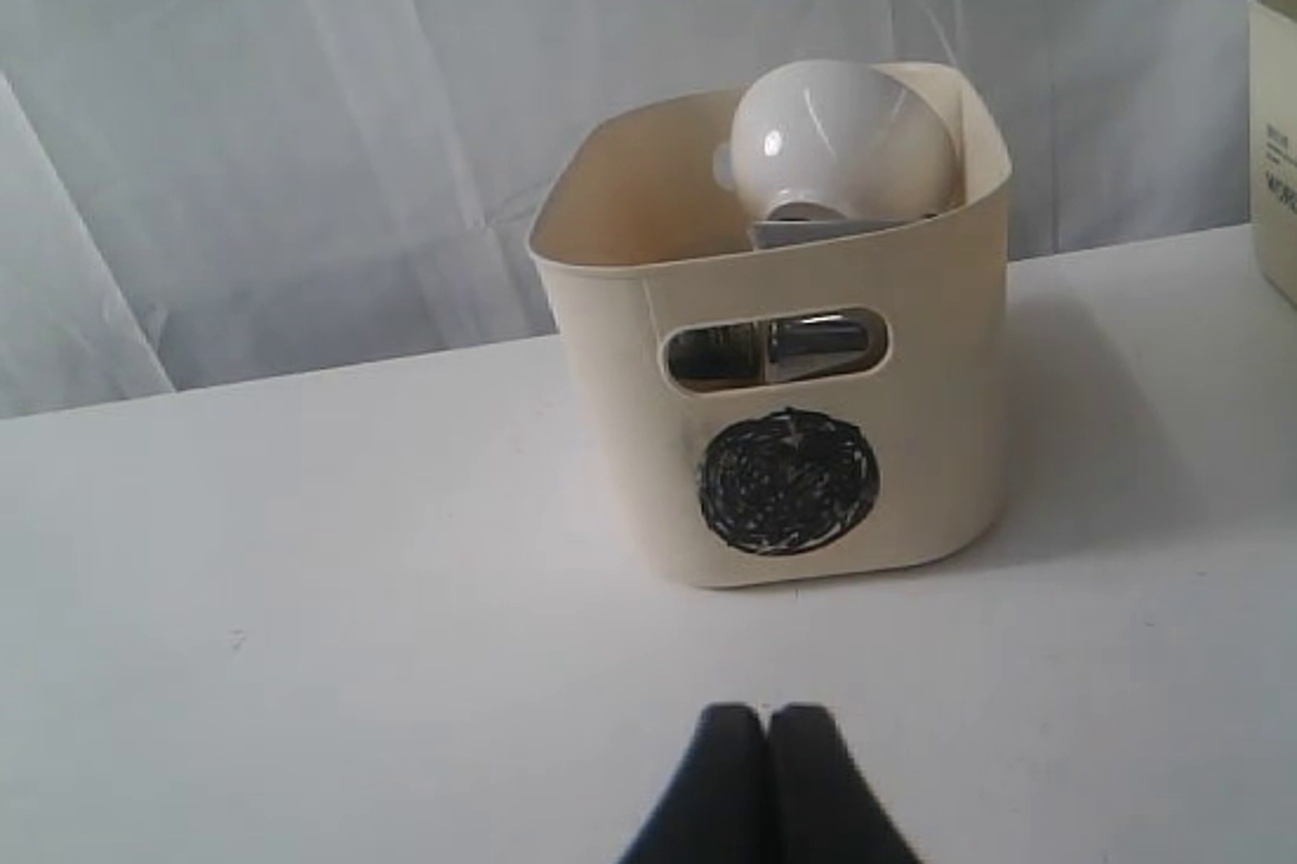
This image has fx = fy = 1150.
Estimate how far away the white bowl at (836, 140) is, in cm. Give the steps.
Actual size ≈ 10.3 cm
Edges: (730, 141), (952, 141)
Size in the image = 952 − 730 = 222 px
Depth = focal length × actual size ÷ size in the image = 1150 × 10.3 ÷ 222 = 53.4 cm
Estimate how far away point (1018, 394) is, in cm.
56.6
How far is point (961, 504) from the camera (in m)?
0.440
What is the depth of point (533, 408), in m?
0.646
